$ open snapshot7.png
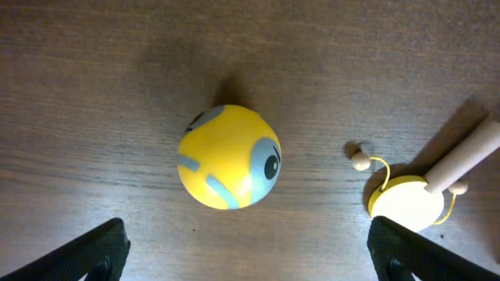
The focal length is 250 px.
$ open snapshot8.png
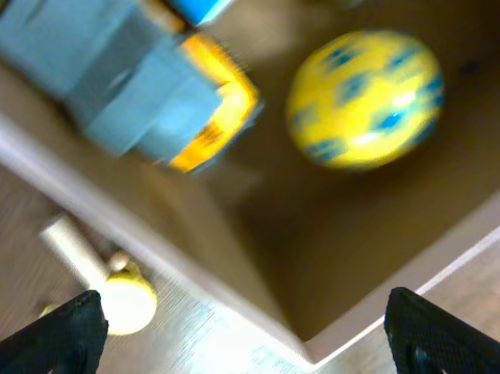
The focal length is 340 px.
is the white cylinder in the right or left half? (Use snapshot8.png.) left
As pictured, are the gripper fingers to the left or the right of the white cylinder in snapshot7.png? left
